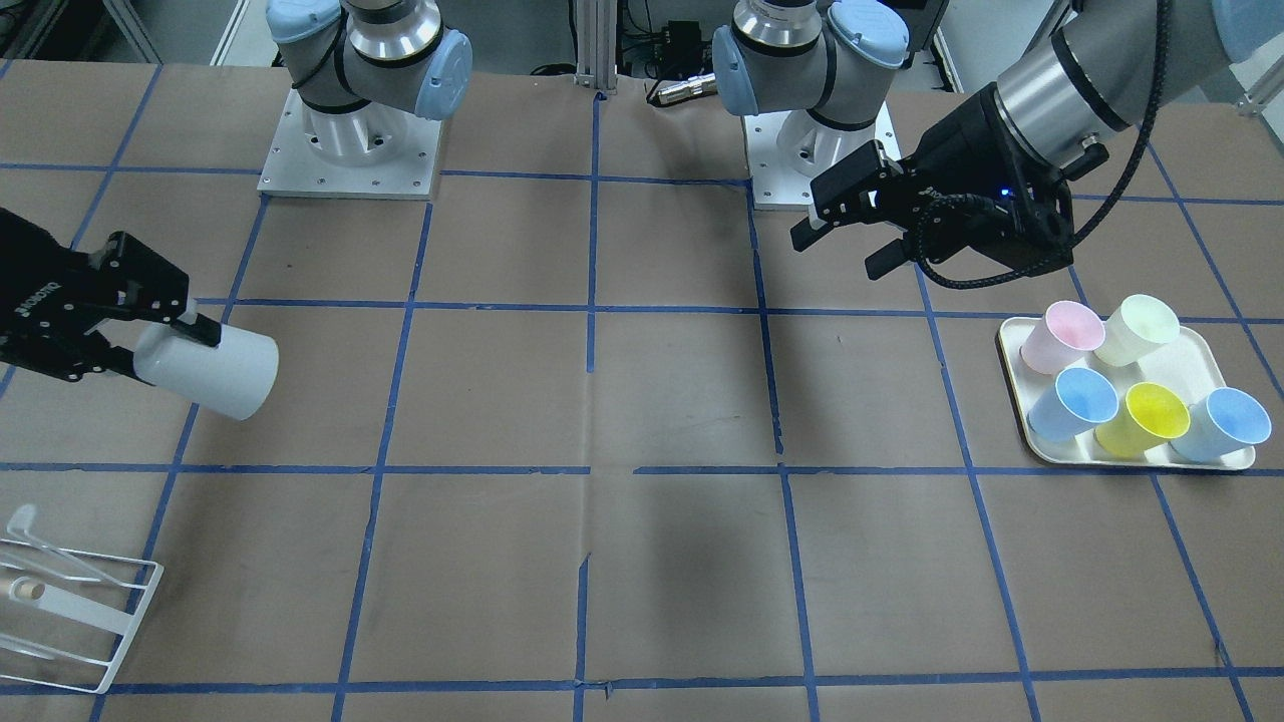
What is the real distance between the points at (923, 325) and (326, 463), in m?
0.81
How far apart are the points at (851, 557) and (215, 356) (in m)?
0.68
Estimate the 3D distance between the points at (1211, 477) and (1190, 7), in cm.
74.2
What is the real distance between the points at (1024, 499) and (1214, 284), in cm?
51.1
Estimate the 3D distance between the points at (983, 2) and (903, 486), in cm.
253.4
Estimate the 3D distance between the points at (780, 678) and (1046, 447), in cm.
45.7
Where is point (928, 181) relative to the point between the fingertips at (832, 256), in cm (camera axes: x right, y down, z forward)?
4.2, -3.8, -9.7
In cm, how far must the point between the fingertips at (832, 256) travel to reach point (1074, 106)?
20.8
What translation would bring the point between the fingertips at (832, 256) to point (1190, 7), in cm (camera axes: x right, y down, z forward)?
13.1, -9.7, -22.1
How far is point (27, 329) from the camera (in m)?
0.49
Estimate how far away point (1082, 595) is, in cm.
80.3
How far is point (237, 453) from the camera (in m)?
0.84
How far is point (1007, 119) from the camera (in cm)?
44.9
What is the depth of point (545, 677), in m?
0.73
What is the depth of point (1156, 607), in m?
0.80
